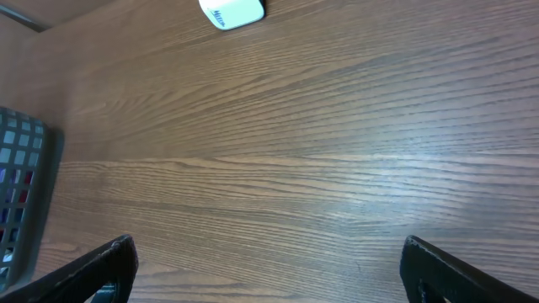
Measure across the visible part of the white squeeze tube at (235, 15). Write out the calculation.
True size ~ 8.8 cm
Endpoints: (206, 15), (264, 15)
Apparent size = 264 - 206 = 58 px
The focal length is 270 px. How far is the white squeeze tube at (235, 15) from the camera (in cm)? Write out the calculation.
Depth = focal length * true size / apparent size = 270 * 8.8 / 58 = 41.0 cm
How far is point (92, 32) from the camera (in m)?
0.65
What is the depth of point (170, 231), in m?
0.41
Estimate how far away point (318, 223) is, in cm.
31.9
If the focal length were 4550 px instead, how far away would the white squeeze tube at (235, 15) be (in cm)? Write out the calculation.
Depth = focal length * true size / apparent size = 4550 * 8.8 / 58 = 690.3 cm
